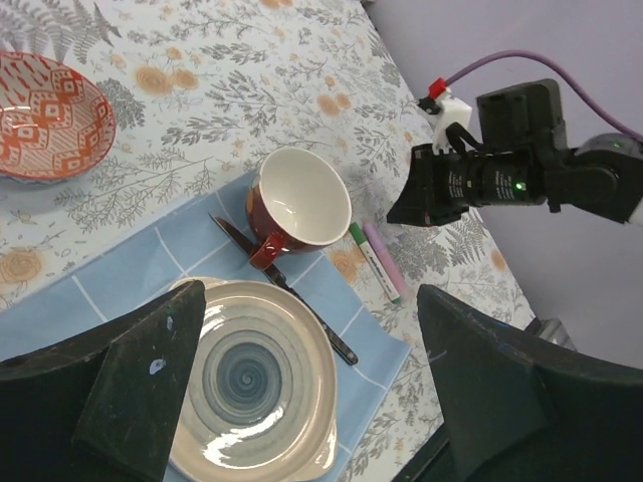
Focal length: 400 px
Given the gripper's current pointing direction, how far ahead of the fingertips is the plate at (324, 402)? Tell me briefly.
To be level with the plate at (324, 402), the gripper must still advance 2.0 in.
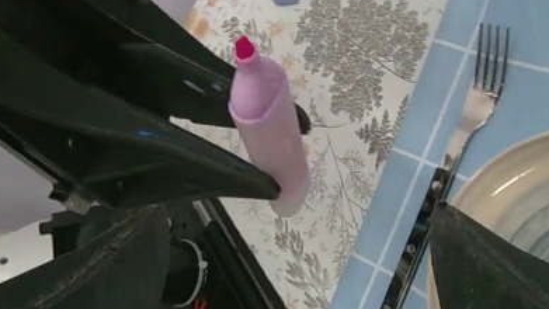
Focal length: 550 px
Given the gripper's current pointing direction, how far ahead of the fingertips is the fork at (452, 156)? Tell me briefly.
To be level with the fork at (452, 156), the gripper must still advance 6.0 in.
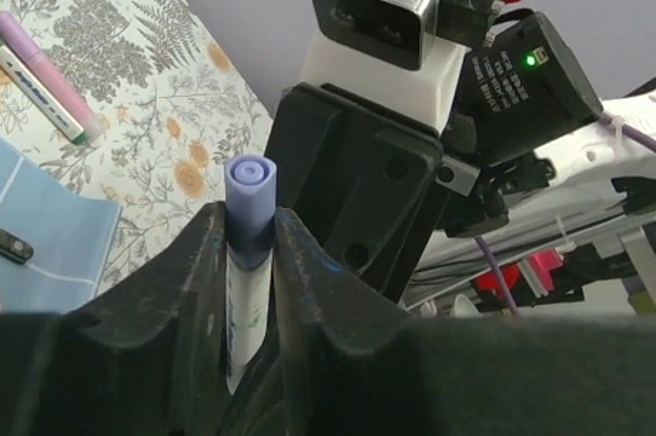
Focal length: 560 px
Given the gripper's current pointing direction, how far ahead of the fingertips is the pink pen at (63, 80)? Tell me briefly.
To be level with the pink pen at (63, 80), the gripper must still advance 9.3 in.
